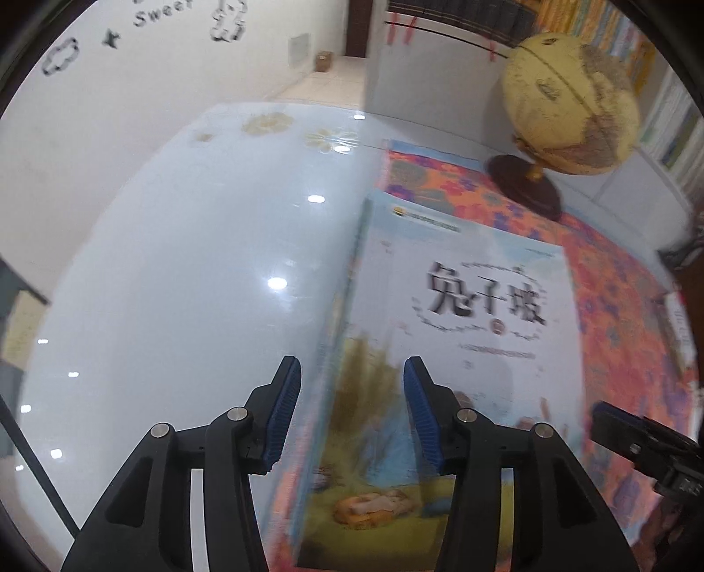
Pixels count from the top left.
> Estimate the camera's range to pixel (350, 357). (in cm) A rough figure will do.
12 centimeters
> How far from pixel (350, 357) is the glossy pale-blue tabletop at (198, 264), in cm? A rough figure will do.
17 centimeters
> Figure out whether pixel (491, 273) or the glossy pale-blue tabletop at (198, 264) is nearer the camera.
pixel (491, 273)
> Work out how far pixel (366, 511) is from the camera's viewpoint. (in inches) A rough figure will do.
4 inches
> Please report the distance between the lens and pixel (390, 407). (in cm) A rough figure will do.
12 centimeters
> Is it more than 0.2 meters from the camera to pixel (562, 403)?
no
